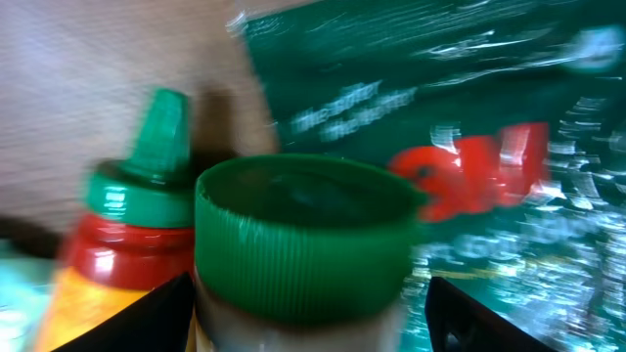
Question: Can you tell how far point 111,81 is from the camera? Reply in plain English.
Answer: The depth is 125 mm.

Question: What depth would a depth sensor at the camera report for point 484,82? Reply in plain English.
Answer: About 125 mm.

Question: Report the depth value at point 72,169. Reply in plain English.
Answer: It's 134 mm away.

Question: Depth of point 264,294 from the viewer? Reply in plain English.
Answer: The depth is 68 mm.

Question: is point 349,255 more distant from the lens than point 501,289
Answer: Nope

Question: Tell me the distance from the viewpoint to point 103,61. Reply in plain English.
Answer: Roughly 123 mm from the viewpoint.

